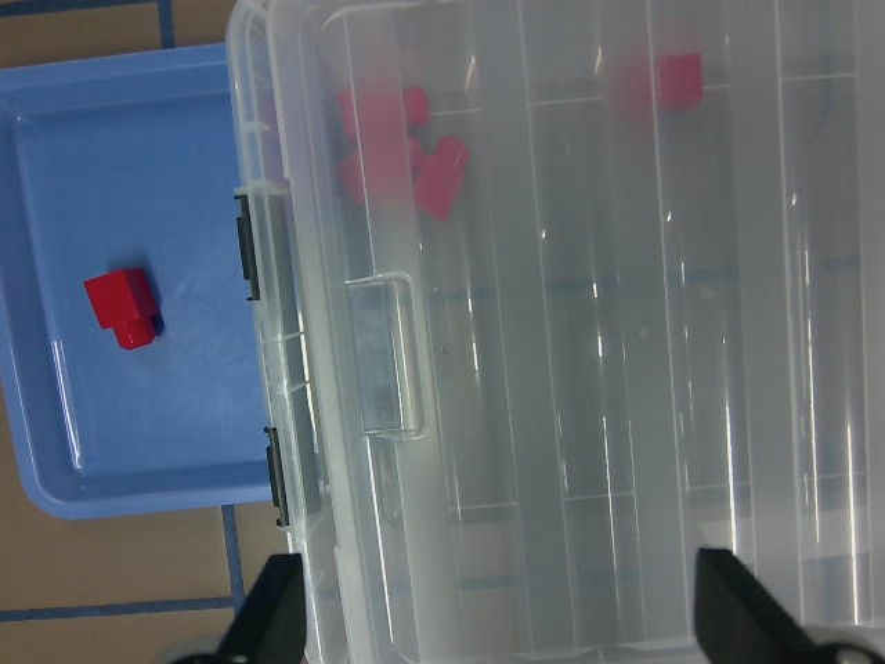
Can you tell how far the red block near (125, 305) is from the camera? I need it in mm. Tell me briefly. Close to 461 mm.
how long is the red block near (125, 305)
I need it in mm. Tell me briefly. Estimated 57 mm.
